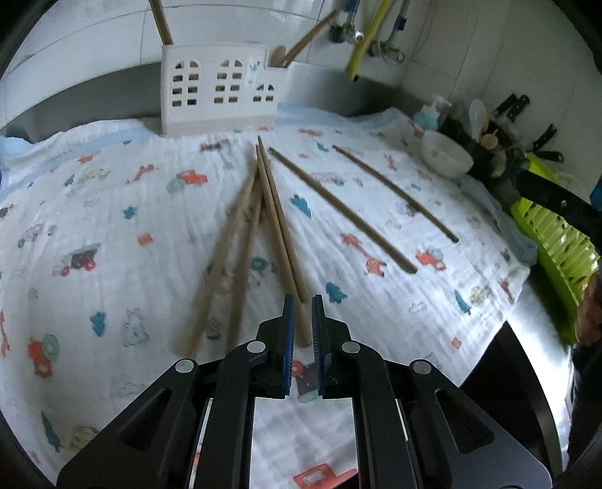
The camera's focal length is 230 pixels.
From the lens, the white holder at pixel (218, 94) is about 26.3 cm away.
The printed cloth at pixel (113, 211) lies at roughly 16.8 cm from the camera.
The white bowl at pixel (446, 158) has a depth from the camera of 36.1 cm.
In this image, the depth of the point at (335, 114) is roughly 48.5 cm.
